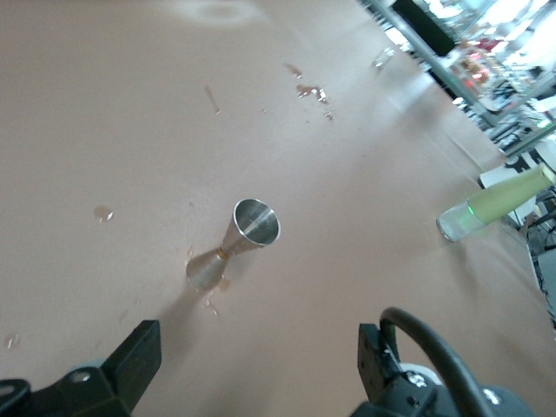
Query: What's the sideways correction so the jaws line up with the grey metal jigger, in centimeters?
Result: 1.5 cm left
Query: From the gripper's perspective, how far above or below its aim is the grey metal jigger?
(1) 3.3 cm up (2) 3.3 cm down
Result: 1
Query: How far is the grey metal jigger in front of your fingers, counting only the gripper's forward direction?
(1) 15.2 cm (2) 8.4 cm (3) 4.6 cm
Result: 1
